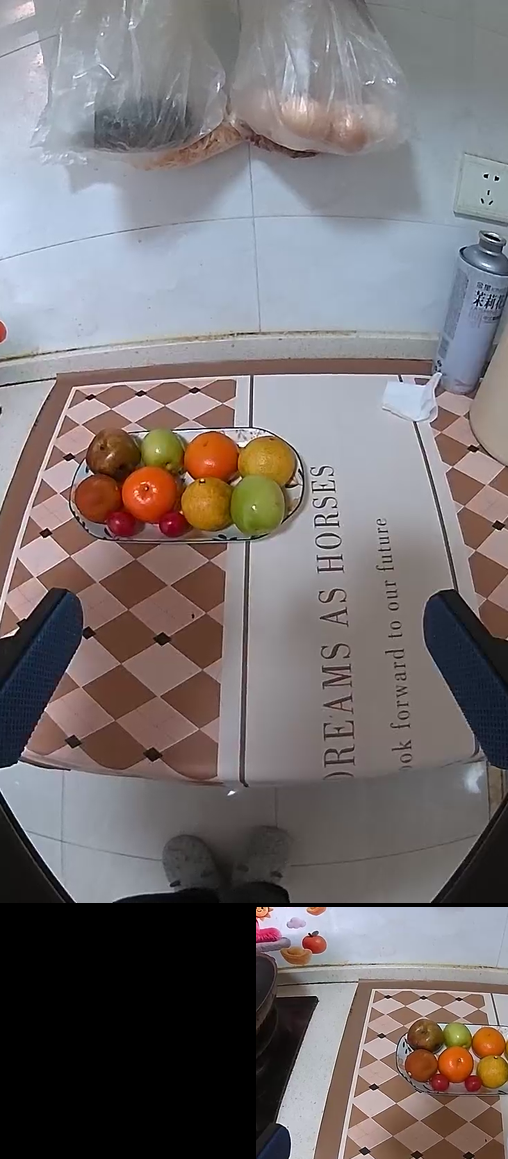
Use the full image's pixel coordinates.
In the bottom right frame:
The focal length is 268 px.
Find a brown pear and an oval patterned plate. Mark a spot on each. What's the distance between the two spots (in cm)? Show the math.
Brown pear: at (424, 1034), depth ≈ 46.5 cm
Oval patterned plate: at (404, 1041), depth ≈ 51.1 cm
Gap in the image plane ≈ 3.7 cm
Depth gap = 51.1 - 46.5 = 4.6 cm
Distance = √(gap in the image plane² + depth gap²) = √(3.7² + 4.6²) = 5.9 cm
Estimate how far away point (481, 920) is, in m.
0.518
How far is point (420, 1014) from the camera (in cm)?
58.7
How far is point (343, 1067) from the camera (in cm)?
51.0
